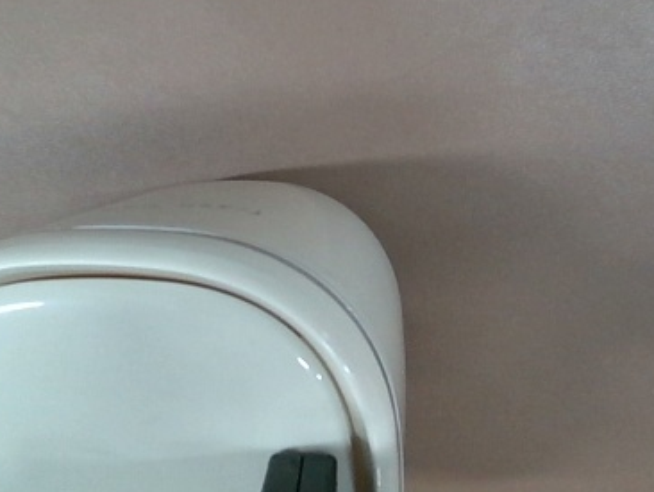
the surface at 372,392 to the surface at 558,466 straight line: 18.5 centimeters
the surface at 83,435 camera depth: 15.7 centimeters
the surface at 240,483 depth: 15.5 centimeters
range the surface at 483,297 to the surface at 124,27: 18.5 centimeters
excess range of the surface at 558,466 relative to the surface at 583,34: 4.2 centimeters
